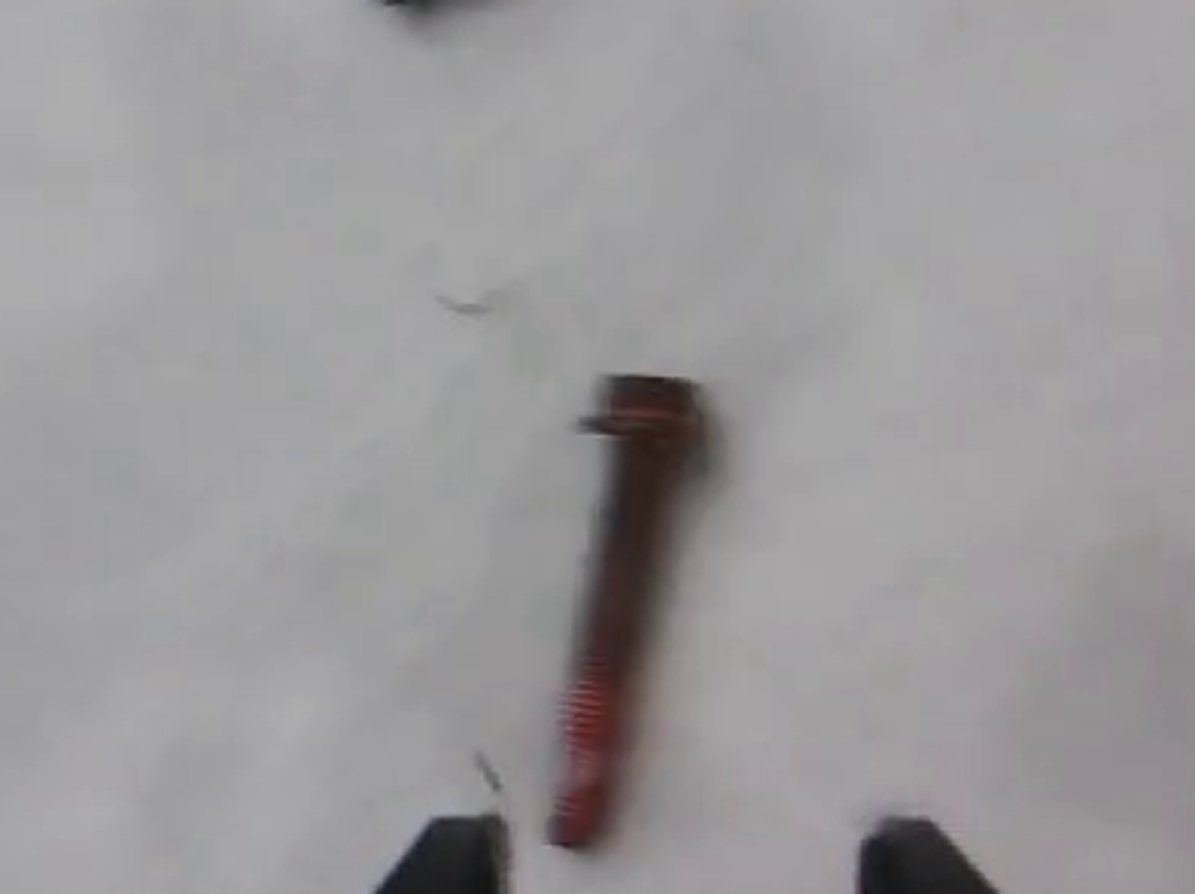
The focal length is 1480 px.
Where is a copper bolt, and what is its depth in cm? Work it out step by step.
Position in the image: (652, 415)
Edge pixels: (614, 795), (646, 377)
Apparent span = sqrt((646 - 614)^2 + (795 - 377)^2) = 419 px
Real span ≈ 6.1 cm
Depth = focal length * real span / apparent span = 1480 * 6.1 / 419 = 21.5 cm
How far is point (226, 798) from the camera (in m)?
0.24
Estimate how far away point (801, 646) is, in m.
0.20
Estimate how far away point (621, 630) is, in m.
0.20
